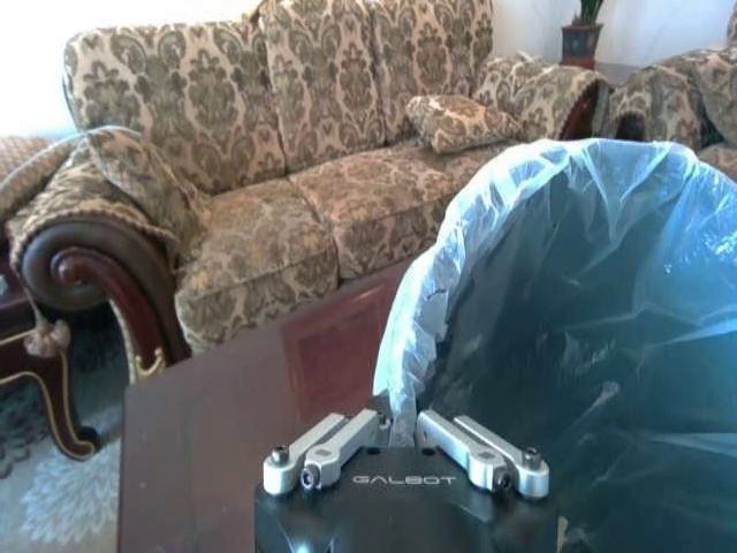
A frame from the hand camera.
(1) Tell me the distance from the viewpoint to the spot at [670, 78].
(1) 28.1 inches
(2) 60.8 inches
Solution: (2)
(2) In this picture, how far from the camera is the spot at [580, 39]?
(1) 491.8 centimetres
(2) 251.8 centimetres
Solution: (2)
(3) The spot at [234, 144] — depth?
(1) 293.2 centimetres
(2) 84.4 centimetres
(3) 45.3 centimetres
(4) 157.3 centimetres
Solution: (4)
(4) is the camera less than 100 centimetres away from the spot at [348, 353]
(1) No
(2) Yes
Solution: (2)
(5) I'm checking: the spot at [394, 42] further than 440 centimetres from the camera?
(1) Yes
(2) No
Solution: (2)
